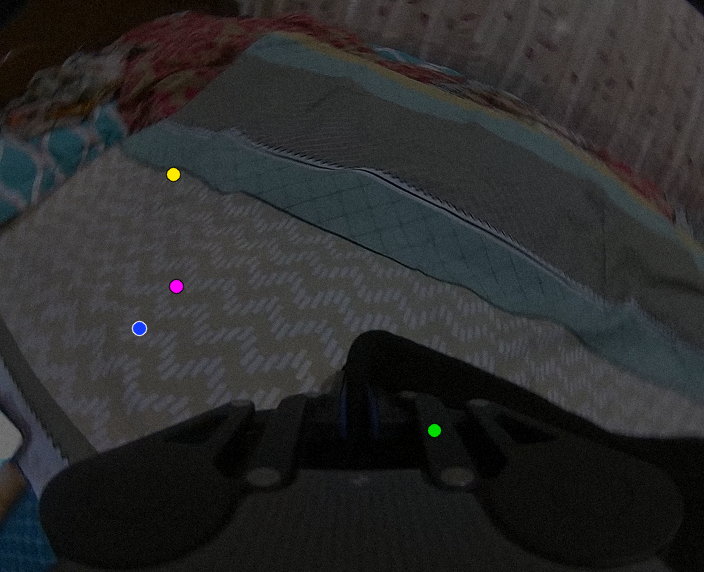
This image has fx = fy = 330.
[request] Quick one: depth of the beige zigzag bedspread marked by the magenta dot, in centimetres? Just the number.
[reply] 22.2
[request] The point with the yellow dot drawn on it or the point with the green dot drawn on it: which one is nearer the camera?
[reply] point with the green dot drawn on it
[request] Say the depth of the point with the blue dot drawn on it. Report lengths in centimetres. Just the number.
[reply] 18.4
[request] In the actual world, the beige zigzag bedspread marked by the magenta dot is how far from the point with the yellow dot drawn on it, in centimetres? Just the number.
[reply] 20.3
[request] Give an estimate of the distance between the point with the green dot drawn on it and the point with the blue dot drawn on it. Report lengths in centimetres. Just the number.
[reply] 20.0
